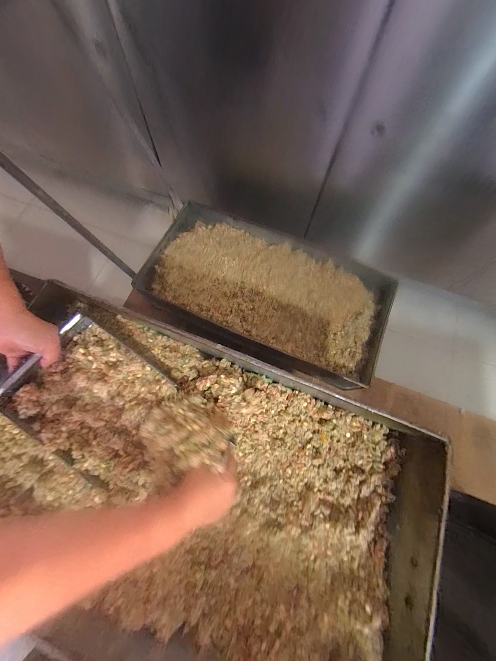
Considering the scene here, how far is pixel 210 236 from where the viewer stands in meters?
1.004

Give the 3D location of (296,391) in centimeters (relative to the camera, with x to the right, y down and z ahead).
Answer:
(9.6, 12.2, 46.7)

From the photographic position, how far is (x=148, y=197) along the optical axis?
4.436 ft

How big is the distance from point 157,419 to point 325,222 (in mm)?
1179

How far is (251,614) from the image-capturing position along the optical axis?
369 mm

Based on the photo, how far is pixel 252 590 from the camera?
0.387 metres

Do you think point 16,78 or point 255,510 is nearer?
point 255,510

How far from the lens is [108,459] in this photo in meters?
0.394

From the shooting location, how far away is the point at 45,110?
1.110 metres

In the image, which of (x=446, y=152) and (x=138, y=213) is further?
(x=138, y=213)

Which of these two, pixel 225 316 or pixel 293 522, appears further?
pixel 225 316

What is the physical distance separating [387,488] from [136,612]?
438 millimetres

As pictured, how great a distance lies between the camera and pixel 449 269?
1.036 m

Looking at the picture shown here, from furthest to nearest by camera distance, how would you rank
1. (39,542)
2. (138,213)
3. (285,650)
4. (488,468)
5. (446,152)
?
1. (138,213)
2. (488,468)
3. (446,152)
4. (285,650)
5. (39,542)

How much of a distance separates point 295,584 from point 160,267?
3.151 ft

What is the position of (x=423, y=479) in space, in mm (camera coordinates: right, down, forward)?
(302, 256, 402)

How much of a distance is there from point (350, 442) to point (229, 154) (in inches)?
40.42

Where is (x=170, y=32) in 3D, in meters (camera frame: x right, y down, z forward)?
(-0.209, -0.803, 0.629)

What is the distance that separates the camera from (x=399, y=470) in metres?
0.443

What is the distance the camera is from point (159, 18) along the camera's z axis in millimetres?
608

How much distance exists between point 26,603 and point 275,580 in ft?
1.174

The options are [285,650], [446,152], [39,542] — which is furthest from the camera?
[446,152]

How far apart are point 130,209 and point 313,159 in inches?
43.44
